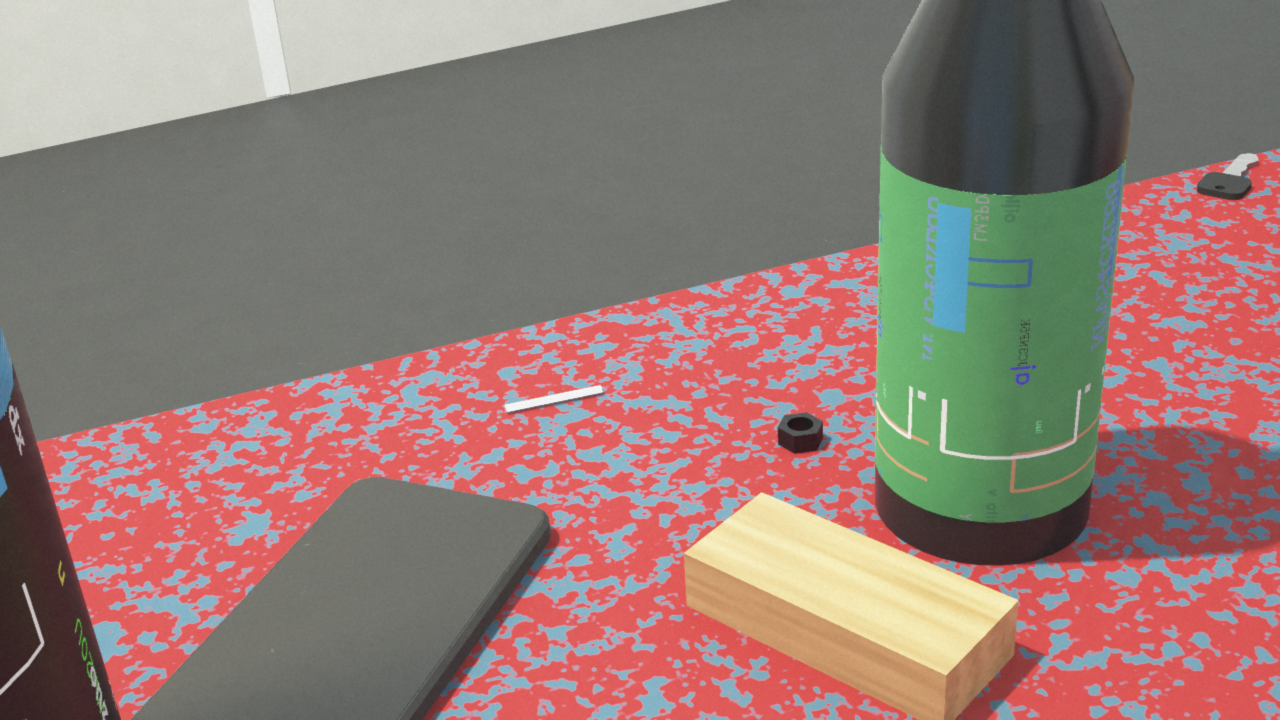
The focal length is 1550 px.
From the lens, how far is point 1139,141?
224.1cm

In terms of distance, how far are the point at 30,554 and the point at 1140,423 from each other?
35.7 centimetres

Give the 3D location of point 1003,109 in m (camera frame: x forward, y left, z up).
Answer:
(0.368, -0.086, 0.060)

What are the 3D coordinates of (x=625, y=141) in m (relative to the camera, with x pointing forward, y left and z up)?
(2.360, 0.022, 0.333)

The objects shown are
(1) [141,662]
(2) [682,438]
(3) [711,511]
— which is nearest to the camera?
(1) [141,662]

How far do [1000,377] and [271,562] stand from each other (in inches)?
8.50

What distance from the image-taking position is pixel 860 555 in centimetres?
41.2

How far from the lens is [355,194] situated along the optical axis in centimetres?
224.7

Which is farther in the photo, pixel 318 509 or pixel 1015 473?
pixel 318 509

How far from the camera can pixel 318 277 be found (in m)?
2.019

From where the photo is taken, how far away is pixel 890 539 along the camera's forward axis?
17.58 inches

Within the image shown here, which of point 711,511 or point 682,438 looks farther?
point 682,438

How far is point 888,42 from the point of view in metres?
2.680

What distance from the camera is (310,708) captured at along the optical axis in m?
0.388

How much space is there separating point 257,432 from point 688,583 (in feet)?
0.575

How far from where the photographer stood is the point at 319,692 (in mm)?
393

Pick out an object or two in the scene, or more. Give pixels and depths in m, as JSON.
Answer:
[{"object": "block", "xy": [852, 607], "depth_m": 0.393}, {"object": "key", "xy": [1229, 180], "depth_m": 0.637}]

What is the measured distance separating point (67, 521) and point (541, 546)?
0.152 metres
